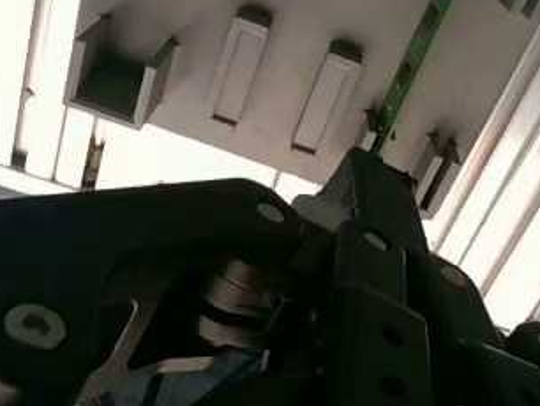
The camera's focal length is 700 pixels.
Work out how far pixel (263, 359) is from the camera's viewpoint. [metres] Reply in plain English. The depth at pixel (263, 359) is 0.115 metres.
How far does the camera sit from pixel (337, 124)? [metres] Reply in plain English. From the lens, pixel (337, 124) is about 0.355 metres away.
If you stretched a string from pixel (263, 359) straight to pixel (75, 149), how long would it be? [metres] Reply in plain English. Measured in 3D, the distance from pixel (263, 359) to pixel (75, 149) is 0.305 metres.
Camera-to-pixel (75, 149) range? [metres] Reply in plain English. Pixel (75, 149) is at a depth of 0.396 metres.
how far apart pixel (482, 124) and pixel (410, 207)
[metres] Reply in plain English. The segment joining pixel (482, 124) and pixel (410, 207) has a length of 0.221 metres.
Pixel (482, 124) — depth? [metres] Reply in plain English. The depth at pixel (482, 124) is 0.357 metres.
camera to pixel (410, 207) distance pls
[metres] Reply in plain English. The depth of pixel (410, 207) is 0.155 metres.
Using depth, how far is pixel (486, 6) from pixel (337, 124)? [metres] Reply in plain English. The straight-line distance between pixel (486, 6) and pixel (337, 124) is 0.091 metres.
